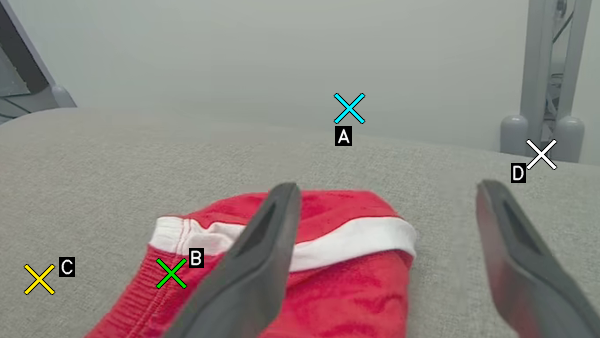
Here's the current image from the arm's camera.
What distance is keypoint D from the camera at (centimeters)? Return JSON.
{"estimate_cm": 59.1}
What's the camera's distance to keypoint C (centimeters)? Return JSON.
{"estimate_cm": 33.1}
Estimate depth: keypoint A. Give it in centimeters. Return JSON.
{"estimate_cm": 70.1}
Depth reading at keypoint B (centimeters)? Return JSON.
{"estimate_cm": 23.2}
